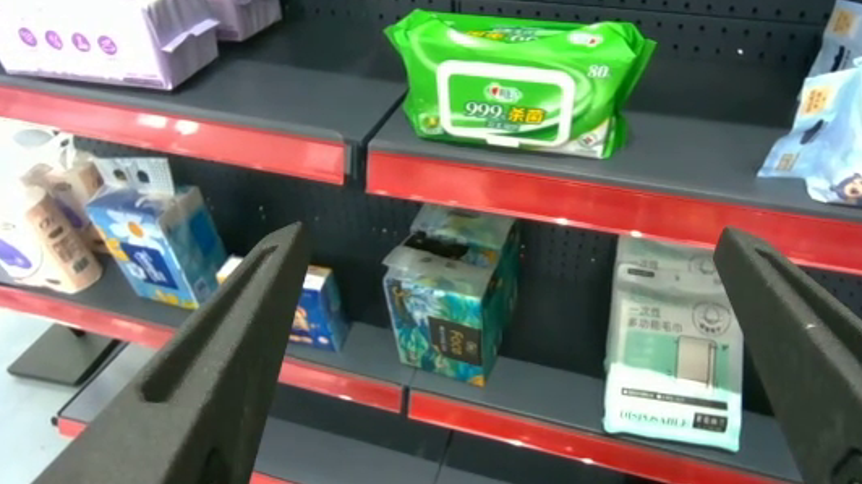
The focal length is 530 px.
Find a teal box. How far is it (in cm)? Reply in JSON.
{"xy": [157, 232], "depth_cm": 72.5}
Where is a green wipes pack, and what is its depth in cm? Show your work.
Position in the image: (520, 84)
Edges: (409, 77), (630, 91)
Size in pixels = √((630 - 409)² + (91 - 77)²) = 221 px
True size ≈ 18.6 cm
Distance from the camera = focal length · true size / size in pixels = 530 · 18.6 / 221 = 44.6 cm
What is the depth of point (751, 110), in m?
0.548
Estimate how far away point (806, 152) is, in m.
0.440
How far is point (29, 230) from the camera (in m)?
0.789
